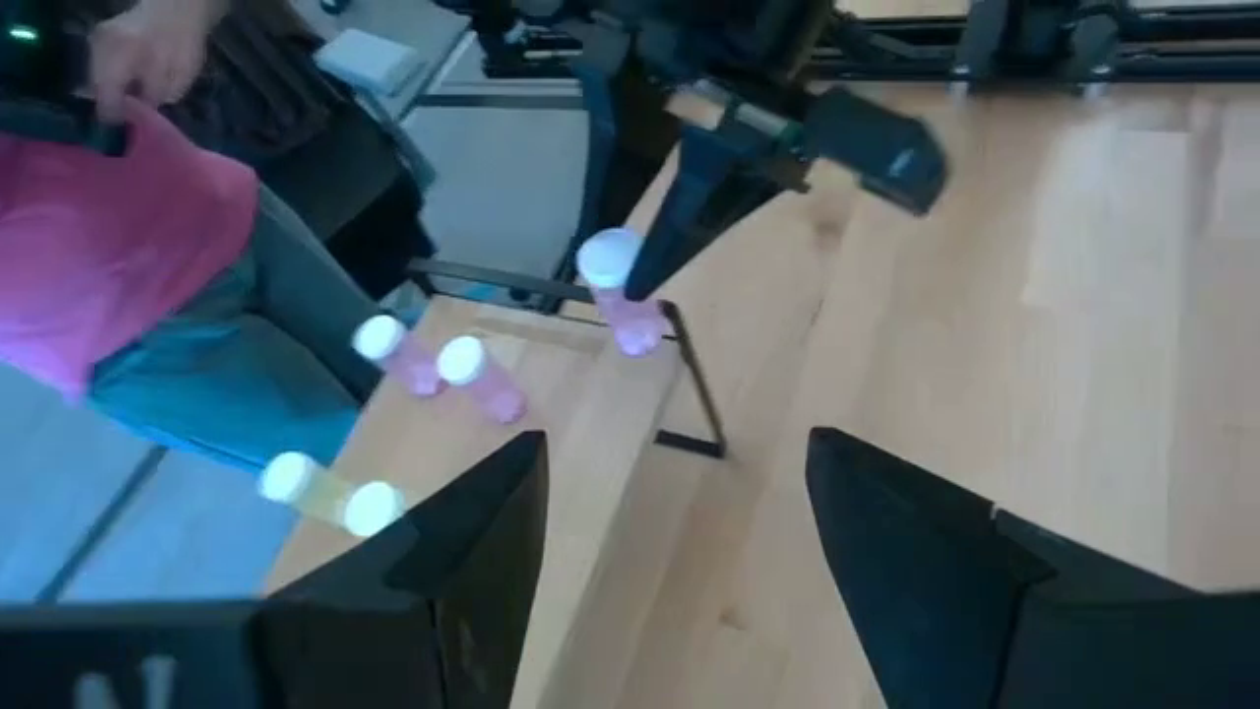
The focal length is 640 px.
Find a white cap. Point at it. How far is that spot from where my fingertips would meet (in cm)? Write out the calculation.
Where the fingertips would meet: pixel (687, 457), depth ≈ 10.9 cm
White cap: pixel (611, 249), depth ≈ 25.9 cm
Forward = object depth − fingertip depth = 25.9 − 10.9 = 15.0 cm
Right of the fingertips ≈ -1.7 cm
Down from the fingertips ≈ -5.9 cm
Straight-line distance = √(forward² + right² + down²) = √(15.0² + (-1.7)² + (-5.9)²) = 16.2 cm
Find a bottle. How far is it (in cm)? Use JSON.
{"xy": [469, 367], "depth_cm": 33.7}
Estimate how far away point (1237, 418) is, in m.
0.395
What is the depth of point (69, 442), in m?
2.082
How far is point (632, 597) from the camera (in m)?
0.453
